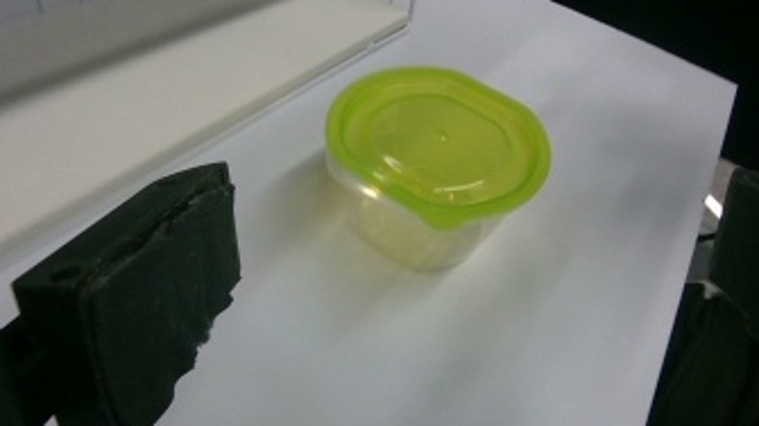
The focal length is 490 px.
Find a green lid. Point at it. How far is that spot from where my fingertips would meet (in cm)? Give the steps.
Where the fingertips would meet: pixel (470, 200), depth ≈ 11.4 cm
Green lid: pixel (436, 139), depth ≈ 23.6 cm
Forward = object depth − fingertip depth = 23.6 − 11.4 = 12.2 cm
Right of the fingertips ≈ -0.6 cm
Down from the fingertips ≈ -2.1 cm
Distance = √(forward² + right² + down²) = √(12.2² + (-0.6)² + (-2.1)²) = 12.4 cm
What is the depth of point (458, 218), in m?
0.20
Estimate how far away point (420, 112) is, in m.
0.25
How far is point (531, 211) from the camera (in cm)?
29.4
